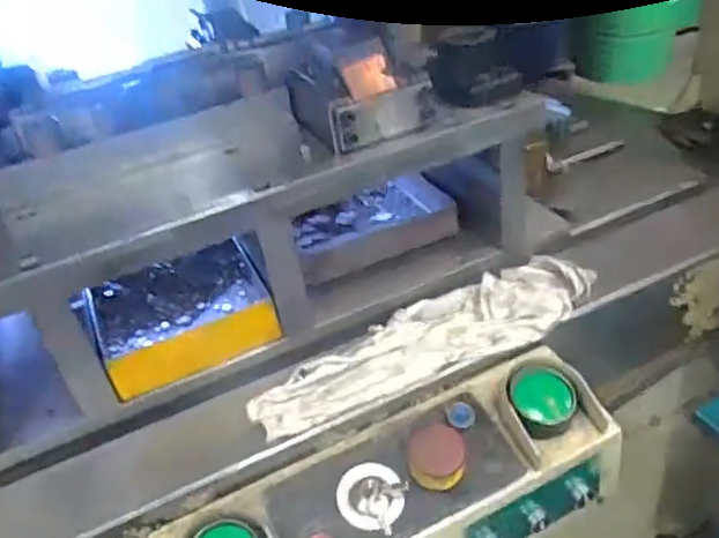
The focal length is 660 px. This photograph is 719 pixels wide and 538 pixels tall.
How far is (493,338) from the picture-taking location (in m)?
0.795

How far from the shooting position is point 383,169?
0.805 metres

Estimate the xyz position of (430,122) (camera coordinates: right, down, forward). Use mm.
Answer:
(84, -173, 781)

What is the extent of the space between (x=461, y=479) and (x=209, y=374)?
0.321 metres

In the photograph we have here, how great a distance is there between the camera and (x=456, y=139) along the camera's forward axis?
0.803 m

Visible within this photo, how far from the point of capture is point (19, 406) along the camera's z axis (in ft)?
2.470

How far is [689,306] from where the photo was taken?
3.071 ft

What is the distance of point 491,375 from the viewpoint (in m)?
0.789

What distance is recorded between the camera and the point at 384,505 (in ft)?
2.214

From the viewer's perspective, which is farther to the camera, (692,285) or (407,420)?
(692,285)

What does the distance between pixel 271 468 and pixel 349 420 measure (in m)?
0.101

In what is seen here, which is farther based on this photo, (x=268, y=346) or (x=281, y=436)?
(x=268, y=346)

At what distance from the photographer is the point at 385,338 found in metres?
0.783

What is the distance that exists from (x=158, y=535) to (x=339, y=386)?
0.244 meters

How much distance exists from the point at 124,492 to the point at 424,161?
53.8 centimetres

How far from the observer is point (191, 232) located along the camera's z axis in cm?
69.0

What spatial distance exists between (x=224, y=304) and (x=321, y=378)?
20.8cm

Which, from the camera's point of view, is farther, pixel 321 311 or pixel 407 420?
pixel 321 311

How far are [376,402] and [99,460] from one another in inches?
12.83

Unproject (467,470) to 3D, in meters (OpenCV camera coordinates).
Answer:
(0.117, 0.218, 0.711)

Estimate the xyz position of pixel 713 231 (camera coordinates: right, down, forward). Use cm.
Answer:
(52.6, -5.6, 97.7)

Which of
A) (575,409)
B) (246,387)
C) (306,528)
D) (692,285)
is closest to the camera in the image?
(306,528)

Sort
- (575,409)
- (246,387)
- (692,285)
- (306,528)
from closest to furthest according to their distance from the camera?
(306,528) → (575,409) → (246,387) → (692,285)
